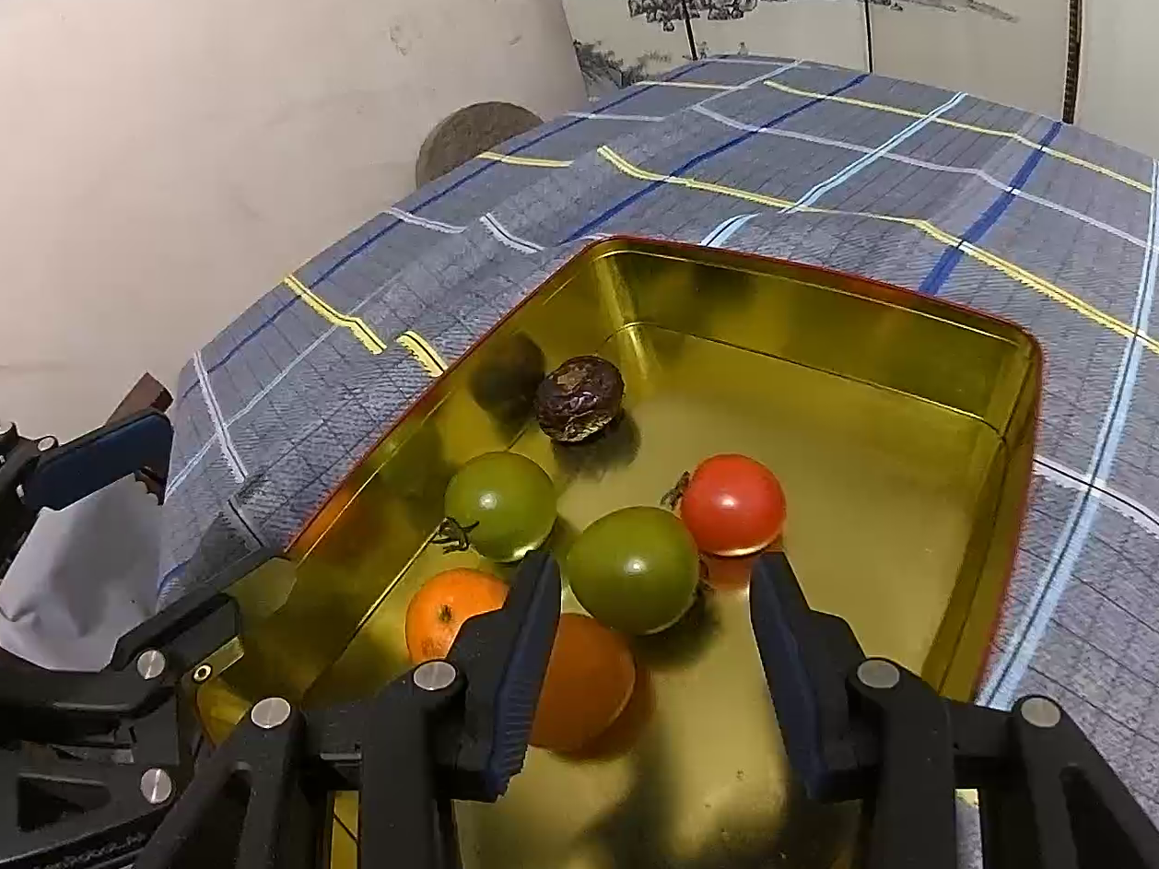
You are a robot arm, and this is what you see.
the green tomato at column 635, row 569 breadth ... 3.5 centimeters
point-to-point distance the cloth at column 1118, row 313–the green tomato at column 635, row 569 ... 26.0 centimeters
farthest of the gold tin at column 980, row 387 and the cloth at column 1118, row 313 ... the cloth
